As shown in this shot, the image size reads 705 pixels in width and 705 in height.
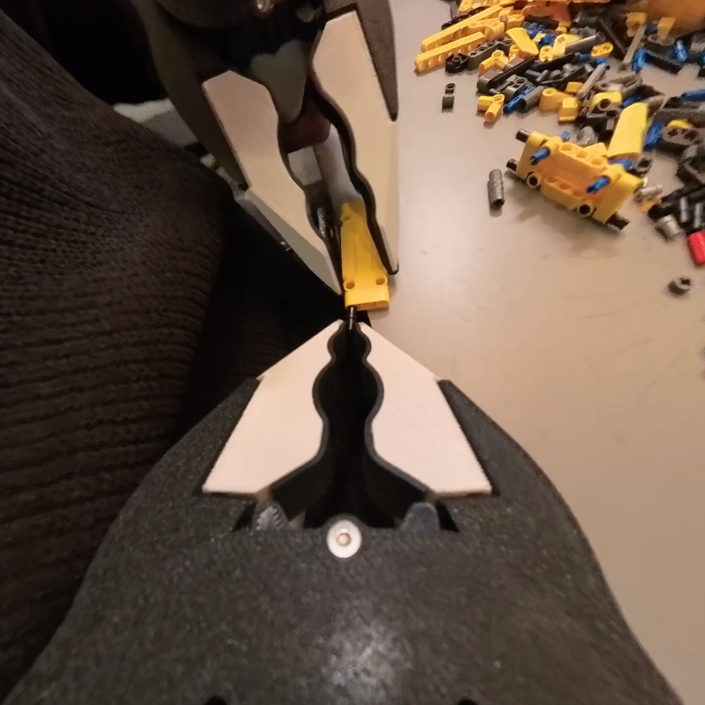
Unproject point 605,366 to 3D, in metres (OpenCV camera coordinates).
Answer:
(0.109, 0.006, 0.127)

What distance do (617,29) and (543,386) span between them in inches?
10.40

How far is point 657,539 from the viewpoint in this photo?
0.103m

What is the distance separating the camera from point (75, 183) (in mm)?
115

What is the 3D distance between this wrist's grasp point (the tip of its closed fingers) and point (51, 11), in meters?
0.288

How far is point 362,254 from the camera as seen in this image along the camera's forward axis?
164 mm

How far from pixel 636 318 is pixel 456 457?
0.415 feet

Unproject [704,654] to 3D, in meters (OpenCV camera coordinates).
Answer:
(0.108, 0.093, 0.091)

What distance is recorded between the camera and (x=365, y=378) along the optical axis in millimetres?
108

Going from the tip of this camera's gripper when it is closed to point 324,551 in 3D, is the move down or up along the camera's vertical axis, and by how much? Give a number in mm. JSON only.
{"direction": "down", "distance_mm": 48}

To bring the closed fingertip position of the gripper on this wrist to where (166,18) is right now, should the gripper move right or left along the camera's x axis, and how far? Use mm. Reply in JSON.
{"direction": "left", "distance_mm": 71}

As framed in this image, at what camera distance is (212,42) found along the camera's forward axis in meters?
0.117

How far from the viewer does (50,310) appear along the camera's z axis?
91mm

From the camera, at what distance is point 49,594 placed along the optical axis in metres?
0.068

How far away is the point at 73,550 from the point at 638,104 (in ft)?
1.031

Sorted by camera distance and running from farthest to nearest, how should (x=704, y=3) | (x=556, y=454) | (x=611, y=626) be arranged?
(x=704, y=3) → (x=556, y=454) → (x=611, y=626)

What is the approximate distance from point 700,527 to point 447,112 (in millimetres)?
260

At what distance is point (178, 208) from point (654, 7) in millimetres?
335

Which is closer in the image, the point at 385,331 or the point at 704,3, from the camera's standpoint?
the point at 385,331

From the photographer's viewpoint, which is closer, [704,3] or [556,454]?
[556,454]

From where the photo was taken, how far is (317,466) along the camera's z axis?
6.9cm

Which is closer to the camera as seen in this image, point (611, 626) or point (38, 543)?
point (611, 626)

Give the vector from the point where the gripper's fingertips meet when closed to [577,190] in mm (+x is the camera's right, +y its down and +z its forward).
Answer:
(118, -70, 2)

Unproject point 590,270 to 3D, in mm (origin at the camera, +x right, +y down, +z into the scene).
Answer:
(117, -41, 146)

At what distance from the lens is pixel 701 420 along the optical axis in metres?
0.114

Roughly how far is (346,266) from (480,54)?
0.667ft

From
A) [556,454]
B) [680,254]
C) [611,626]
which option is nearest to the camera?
[611,626]
